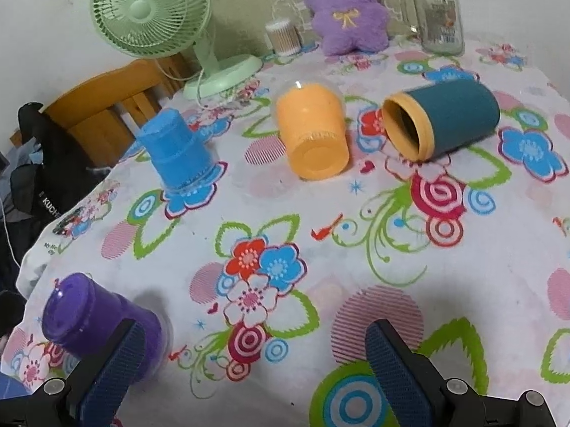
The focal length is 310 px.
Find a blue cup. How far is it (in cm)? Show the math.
Location: (177, 151)
Opposite edges: (151, 162), (198, 135)
Apparent size = √((198 - 151)² + (162 - 135)²) = 54 px
Actual size ≈ 6.0 cm
Depth = focal length · actual size / apparent size = 310 · 6.0 / 54 = 34.4 cm
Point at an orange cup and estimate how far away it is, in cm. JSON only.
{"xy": [310, 110], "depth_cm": 24.7}
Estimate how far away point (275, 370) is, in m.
0.182
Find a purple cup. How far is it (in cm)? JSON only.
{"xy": [83, 313], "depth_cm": 16.4}
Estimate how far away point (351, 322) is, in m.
0.183
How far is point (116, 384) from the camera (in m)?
0.085
